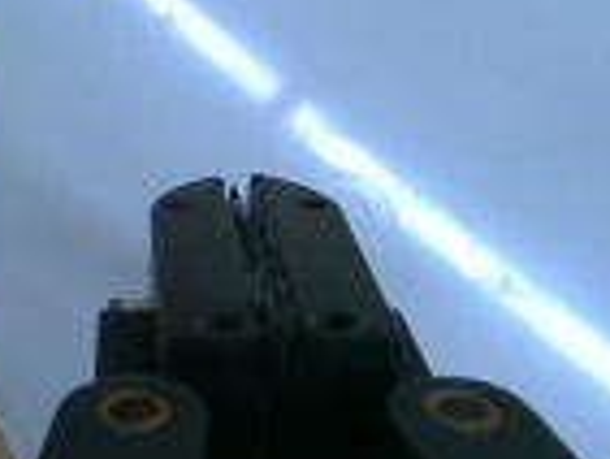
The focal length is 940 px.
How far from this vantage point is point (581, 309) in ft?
0.674

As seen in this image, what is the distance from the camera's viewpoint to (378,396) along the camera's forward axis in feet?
0.277

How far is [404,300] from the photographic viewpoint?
20.2 cm

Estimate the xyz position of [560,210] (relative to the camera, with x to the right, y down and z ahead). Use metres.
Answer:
(0.052, -0.004, 0.206)

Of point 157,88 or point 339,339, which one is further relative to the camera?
point 157,88

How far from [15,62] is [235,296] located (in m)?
0.127

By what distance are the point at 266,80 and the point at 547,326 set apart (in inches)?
3.06

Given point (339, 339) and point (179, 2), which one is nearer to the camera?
point (339, 339)

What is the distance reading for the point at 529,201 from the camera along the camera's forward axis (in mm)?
205

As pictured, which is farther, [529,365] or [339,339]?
[529,365]

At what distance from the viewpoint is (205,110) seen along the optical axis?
20.0 cm

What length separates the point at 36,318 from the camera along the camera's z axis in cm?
19.4

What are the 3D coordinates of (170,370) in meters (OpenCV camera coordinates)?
(-0.012, 0.012, 0.082)

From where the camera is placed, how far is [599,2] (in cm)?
20.7

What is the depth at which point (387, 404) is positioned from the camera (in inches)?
2.98

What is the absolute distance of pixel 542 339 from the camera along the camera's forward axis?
0.205 metres

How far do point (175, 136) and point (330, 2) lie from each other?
44 millimetres

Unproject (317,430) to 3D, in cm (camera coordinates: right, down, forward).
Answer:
(0.1, 1.7, 8.4)

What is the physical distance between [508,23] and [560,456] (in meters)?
0.150

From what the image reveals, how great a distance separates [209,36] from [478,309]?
0.080 m
